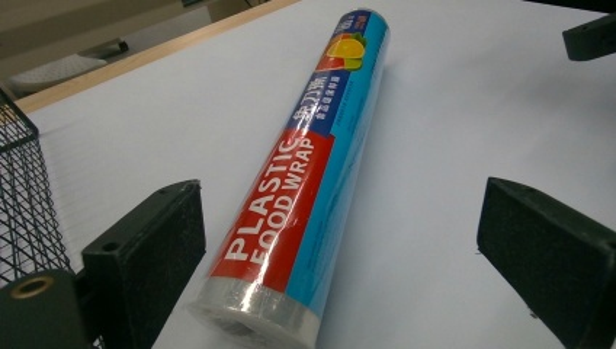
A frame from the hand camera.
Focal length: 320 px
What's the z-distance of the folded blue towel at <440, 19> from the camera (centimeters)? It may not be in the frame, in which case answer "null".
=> null
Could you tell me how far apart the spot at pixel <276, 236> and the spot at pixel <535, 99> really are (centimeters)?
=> Best guess: 26.8 centimetres.
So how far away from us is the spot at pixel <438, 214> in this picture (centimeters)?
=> Somewhere near 20.4 centimetres.
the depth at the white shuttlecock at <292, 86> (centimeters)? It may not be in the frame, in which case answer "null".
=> null
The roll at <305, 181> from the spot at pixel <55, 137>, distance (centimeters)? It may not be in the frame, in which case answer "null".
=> I get 28.7 centimetres.
